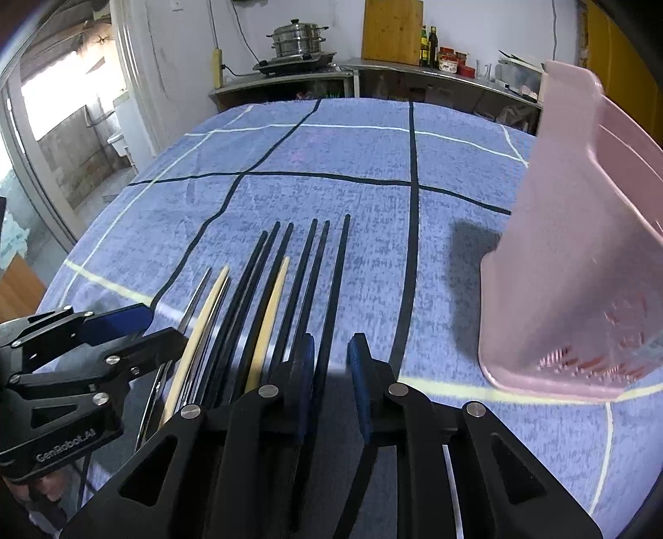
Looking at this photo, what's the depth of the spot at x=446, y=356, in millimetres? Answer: About 117 mm
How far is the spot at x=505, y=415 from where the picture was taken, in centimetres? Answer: About 9.2 cm
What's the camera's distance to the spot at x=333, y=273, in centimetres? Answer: About 15.5 cm
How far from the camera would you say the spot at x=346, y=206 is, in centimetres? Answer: About 19.1 cm
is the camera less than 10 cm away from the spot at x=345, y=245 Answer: No
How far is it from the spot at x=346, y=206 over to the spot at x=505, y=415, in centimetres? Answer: About 17.6 cm
